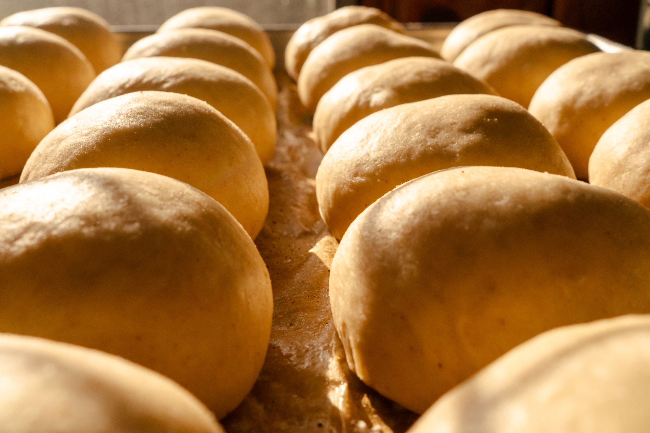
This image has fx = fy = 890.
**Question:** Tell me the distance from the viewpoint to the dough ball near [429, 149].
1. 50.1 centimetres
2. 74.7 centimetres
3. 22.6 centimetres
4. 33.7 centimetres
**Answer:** 4

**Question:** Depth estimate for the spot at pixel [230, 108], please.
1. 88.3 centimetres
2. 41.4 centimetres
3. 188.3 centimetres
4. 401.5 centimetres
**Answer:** 2

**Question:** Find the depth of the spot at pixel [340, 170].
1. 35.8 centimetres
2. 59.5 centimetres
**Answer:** 1

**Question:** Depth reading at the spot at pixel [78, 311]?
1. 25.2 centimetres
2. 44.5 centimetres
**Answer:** 1

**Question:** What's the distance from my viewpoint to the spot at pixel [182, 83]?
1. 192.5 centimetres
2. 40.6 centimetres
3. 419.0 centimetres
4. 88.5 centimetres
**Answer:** 2

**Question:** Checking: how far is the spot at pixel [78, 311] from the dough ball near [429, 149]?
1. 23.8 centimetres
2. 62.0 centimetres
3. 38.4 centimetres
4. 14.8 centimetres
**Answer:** 4

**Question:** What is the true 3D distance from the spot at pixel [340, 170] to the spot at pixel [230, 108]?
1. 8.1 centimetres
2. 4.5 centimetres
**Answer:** 1

